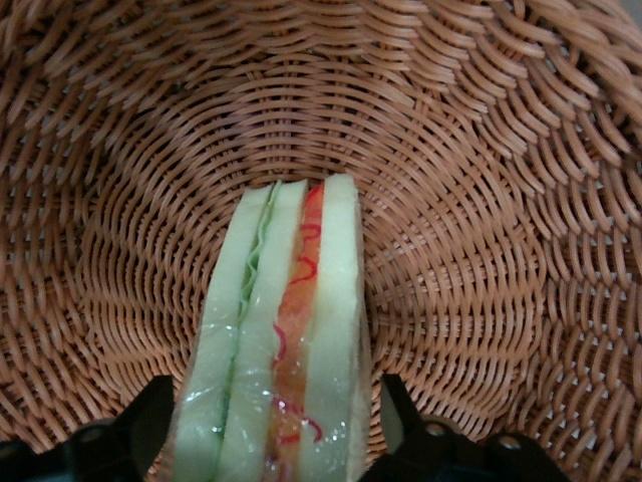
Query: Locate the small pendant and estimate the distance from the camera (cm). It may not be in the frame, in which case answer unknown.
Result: unknown
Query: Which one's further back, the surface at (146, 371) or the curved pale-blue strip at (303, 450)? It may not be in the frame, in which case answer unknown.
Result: unknown
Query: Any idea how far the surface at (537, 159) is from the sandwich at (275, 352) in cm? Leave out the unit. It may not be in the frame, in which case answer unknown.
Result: 13.1
